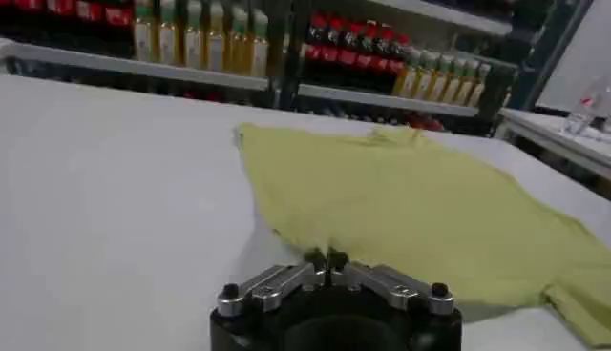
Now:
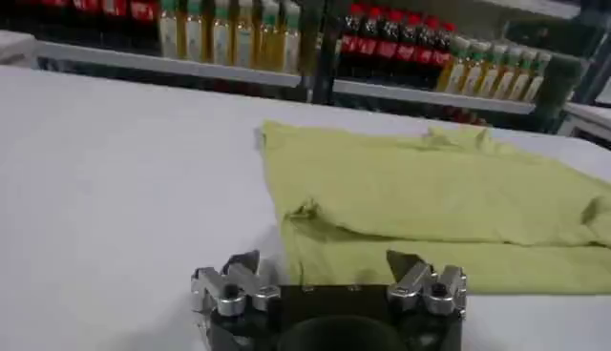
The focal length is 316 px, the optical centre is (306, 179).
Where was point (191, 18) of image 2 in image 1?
[164, 24]
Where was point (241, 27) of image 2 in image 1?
[212, 34]
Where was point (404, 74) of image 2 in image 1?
[363, 80]
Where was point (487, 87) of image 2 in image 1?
[436, 92]
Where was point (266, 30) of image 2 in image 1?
[236, 38]
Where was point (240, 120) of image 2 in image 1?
[213, 124]
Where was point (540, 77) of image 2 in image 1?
[482, 85]
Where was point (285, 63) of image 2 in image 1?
[254, 68]
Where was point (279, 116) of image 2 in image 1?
[247, 120]
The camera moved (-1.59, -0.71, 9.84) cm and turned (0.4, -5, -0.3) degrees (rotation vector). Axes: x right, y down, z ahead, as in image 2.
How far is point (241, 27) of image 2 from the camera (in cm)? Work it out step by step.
In image 1: (212, 34)
Lens distortion: small
Without the rotation = (212, 34) rotated by (-0.4, 5, 0.3) degrees = (242, 39)
Shift in y = 39 − 27 = 12 px
Pixels from centre = 39 − 179 = -140 px
Depth = (focal length × move down − pixels from centre × move ahead) ÷ shift = (316 × (-0.71) − (-140) × 9.84) ÷ 12 = (-224.36 − (-1377.6)) ÷ 12 = 1153.24 ÷ 12 = 96.1 cm
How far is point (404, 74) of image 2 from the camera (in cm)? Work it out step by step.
In image 1: (363, 80)
Lens distortion: small
Without the rotation = (363, 80) rotated by (-0.4, 5, 0.3) degrees = (392, 81)
Shift in x = 392 − 404 = -12 px
Pixels from centre = 392 − 306 = 86 px
Depth = (focal length × move right − pixels from centre × move ahead) ÷ shift = (316 × (-1.59) − 86 × 9.84) ÷ (-12) = (-502.44 − 846.24) ÷ (-12) = -1348.68 ÷ (-12) = 112.4 cm
